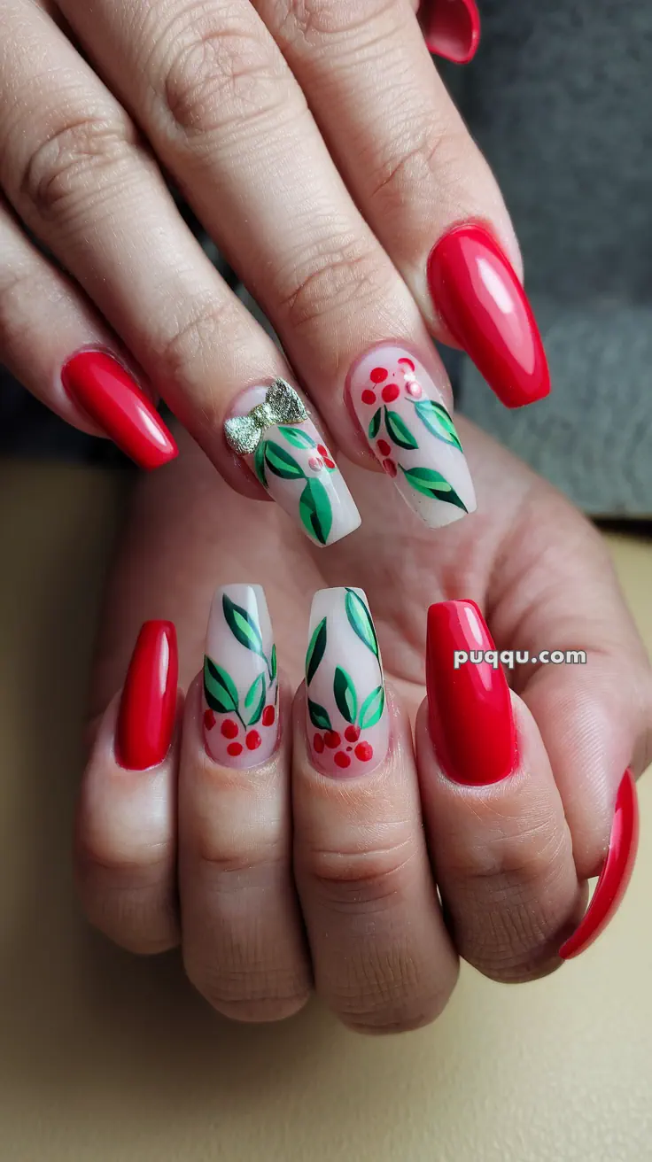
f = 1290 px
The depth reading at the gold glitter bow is 6.6 inches.
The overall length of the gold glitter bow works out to 0.4 inches.
